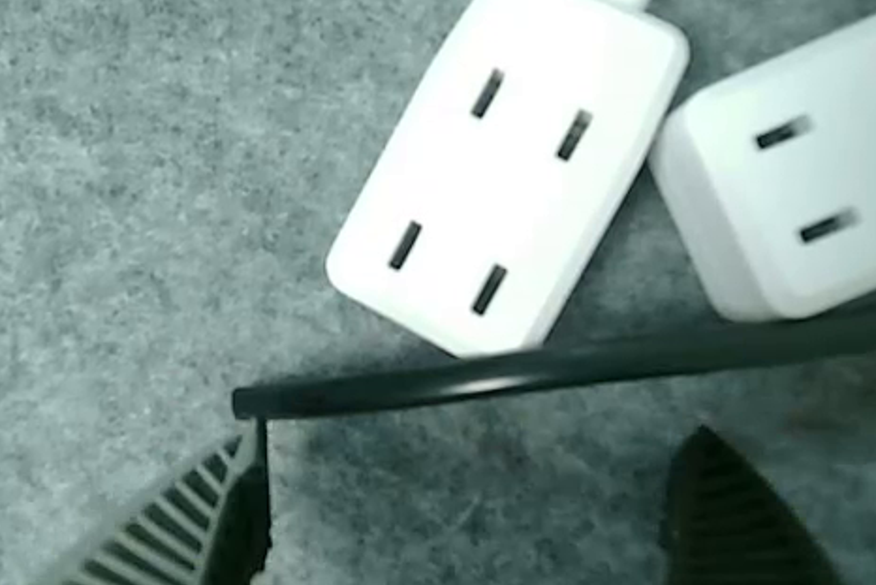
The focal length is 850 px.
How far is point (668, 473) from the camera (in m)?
0.121
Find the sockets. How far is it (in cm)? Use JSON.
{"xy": [506, 158], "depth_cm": 10.6}
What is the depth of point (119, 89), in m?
0.136
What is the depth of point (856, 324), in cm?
9.8
